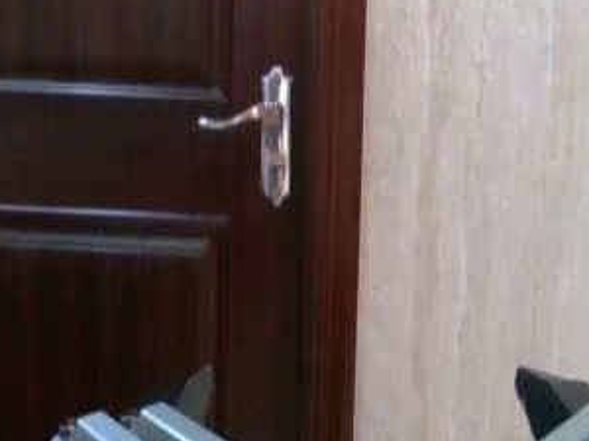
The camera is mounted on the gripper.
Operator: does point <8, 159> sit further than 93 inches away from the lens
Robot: Nope
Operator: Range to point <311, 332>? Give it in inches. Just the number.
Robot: 33.6
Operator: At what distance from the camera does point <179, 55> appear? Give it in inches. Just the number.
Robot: 35.9
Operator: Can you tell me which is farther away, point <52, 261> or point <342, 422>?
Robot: point <52, 261>
